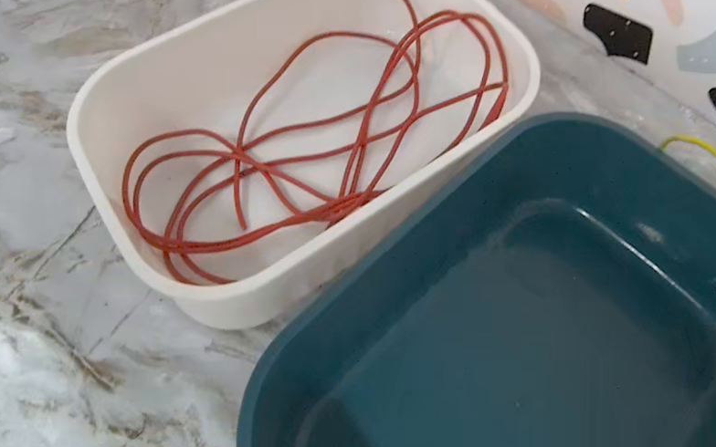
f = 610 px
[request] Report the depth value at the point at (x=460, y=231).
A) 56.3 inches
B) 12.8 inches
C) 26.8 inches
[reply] B)
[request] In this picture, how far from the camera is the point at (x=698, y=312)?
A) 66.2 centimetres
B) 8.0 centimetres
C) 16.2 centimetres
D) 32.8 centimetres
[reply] D)
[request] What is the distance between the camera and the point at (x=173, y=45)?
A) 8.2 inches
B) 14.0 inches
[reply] B)
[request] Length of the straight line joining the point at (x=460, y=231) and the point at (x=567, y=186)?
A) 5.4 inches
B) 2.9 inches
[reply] B)
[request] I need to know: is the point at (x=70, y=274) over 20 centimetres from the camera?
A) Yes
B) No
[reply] A)
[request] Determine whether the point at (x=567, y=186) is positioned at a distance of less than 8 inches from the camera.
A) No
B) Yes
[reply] A)
